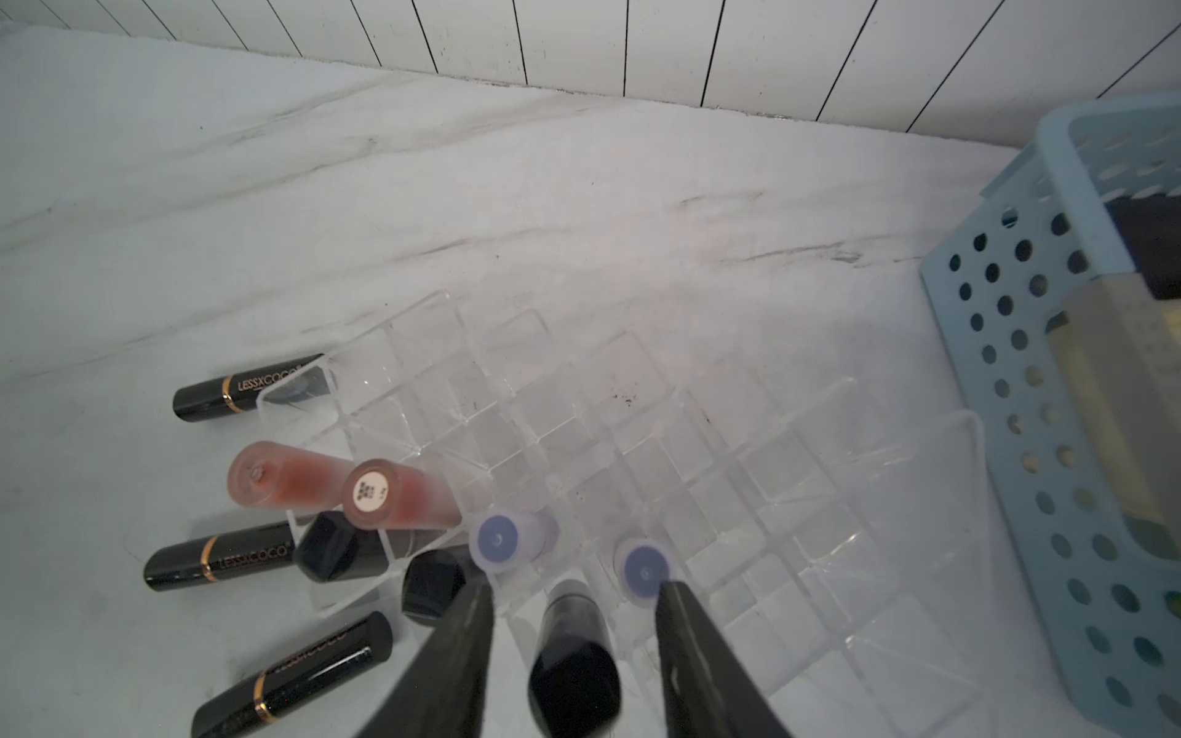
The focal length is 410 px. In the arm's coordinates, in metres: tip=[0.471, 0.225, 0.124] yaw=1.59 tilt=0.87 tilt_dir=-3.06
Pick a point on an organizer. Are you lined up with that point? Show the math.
Organizer: at (1035, 242)
Spot straight below the gripper: (590, 581)
Gap right in the image: about 0.165 m
Gap up in the image: about 0.111 m
Image right, in the arm's axes = (cos(yaw), sin(yaw)) = (cos(1.59), sin(1.59)) = (-0.019, 1.000)
Image up, in the arm's axes = (-sin(yaw), cos(yaw)) = (-1.000, -0.019)
Move = gap right * image right + gap up * image up = 0.165 * (-0.019, 1.000) + 0.111 * (-1.000, -0.019) = (-0.114, 0.163) m
Goal = tip + move = (0.471, 0.225) + (-0.114, 0.163) = (0.357, 0.388) m
Distance to move = sqrt((-0.114)^2 + 0.163^2) = 0.199 m
Lined up (within 0.02 m)? 0.199 >= 0.02, so no
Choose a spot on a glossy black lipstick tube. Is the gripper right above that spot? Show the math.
Glossy black lipstick tube: at (260, 700)
Spot straight below the gripper: (590, 581)
Gap right in the image: about -0.138 m
Gap up in the image: about -0.043 m
Image right, in the arm's axes = (cos(yaw), sin(yaw)) = (cos(1.59), sin(1.59)) = (-0.019, 1.000)
Image up, in the arm's axes = (-sin(yaw), cos(yaw)) = (-1.000, -0.019)
Move = gap right * image right + gap up * image up = -0.138 * (-0.019, 1.000) + (-0.043) * (-1.000, -0.019) = (0.046, -0.137) m
Goal = tip + move = (0.471, 0.225) + (0.046, -0.137) = (0.517, 0.088) m
Distance to move = sqrt(0.046^2 + (-0.137)^2) = 0.145 m
Lined up (within 0.02 m)? 0.145 >= 0.02, so no
